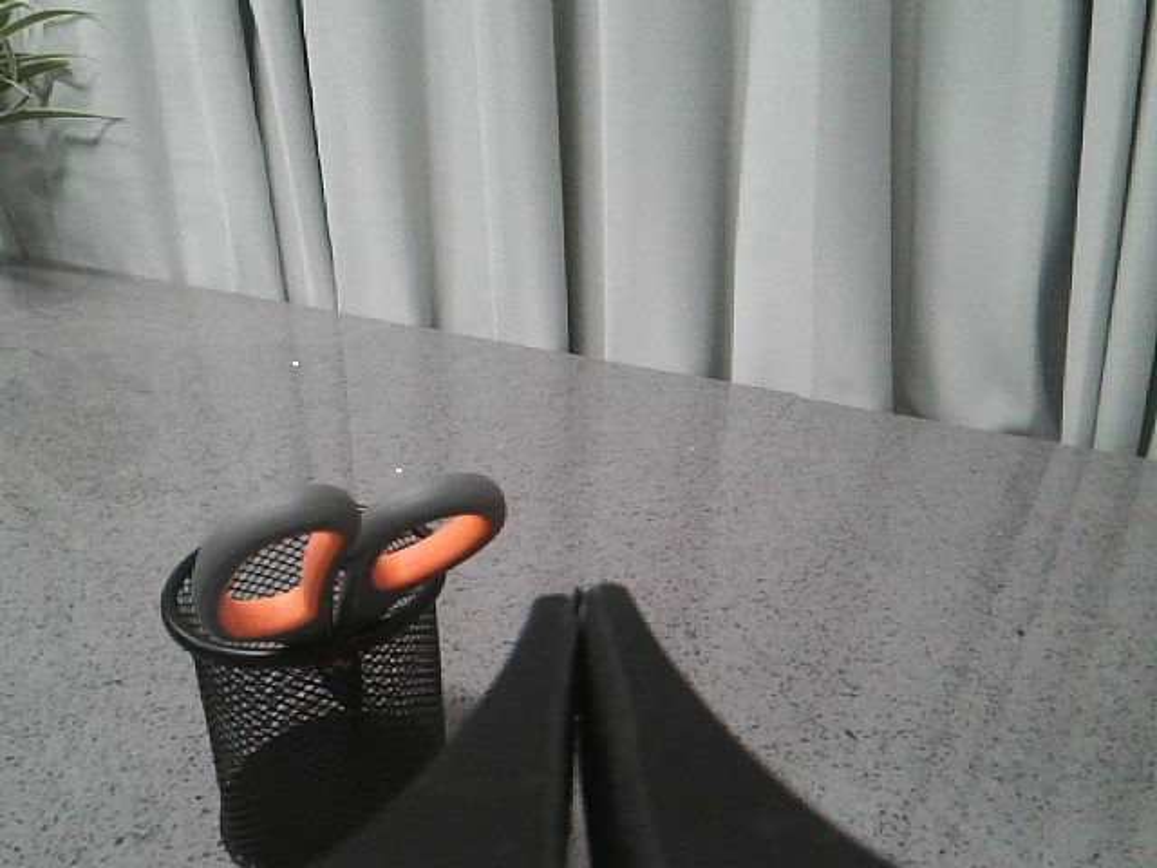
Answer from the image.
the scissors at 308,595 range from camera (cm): 26
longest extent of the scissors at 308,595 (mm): 76
